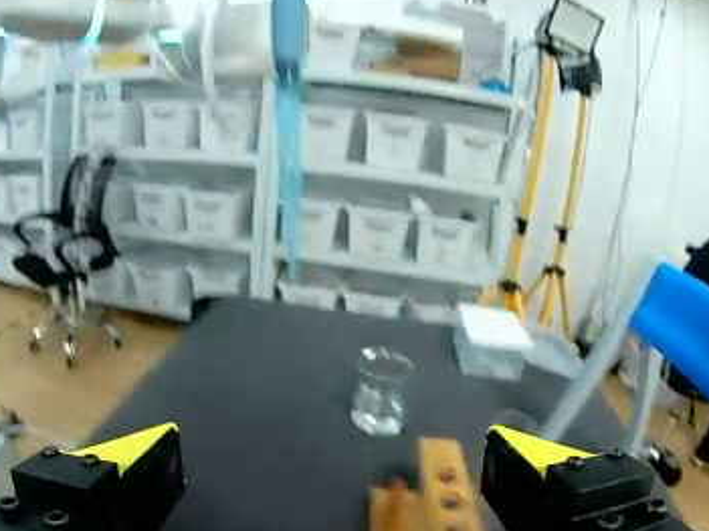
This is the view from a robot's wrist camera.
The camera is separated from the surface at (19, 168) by 2.30 m.
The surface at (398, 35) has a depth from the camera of 1.82 m.
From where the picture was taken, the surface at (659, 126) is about 2.11 m away.
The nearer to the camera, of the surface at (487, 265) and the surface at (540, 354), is the surface at (540, 354).
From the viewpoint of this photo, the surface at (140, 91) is 2.27 m away.
